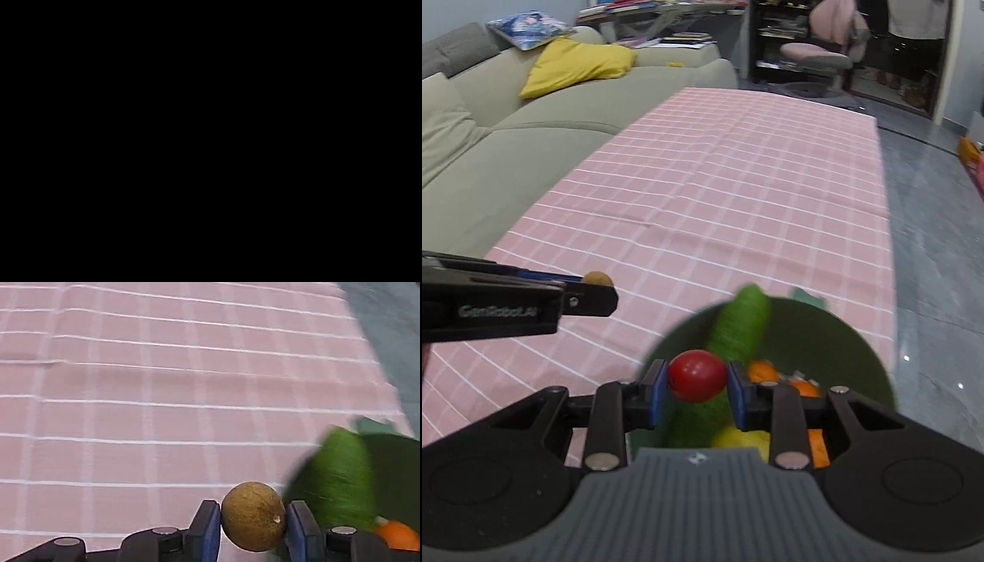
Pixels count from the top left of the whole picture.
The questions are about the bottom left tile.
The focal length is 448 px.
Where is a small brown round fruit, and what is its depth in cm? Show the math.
Position in the image: (252, 516)
Edges: (253, 481), (253, 551)
Size in the image = 551 - 481 = 70 px
Actual size ≈ 2.5 cm
Depth = focal length × actual size / size in the image = 448 × 2.5 / 70 = 16.0 cm
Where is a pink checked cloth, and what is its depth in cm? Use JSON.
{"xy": [77, 341], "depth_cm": 37.9}
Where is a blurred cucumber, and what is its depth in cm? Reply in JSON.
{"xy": [341, 480], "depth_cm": 24.2}
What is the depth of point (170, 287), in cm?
47.5
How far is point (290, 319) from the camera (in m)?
0.498
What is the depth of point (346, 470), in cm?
24.5
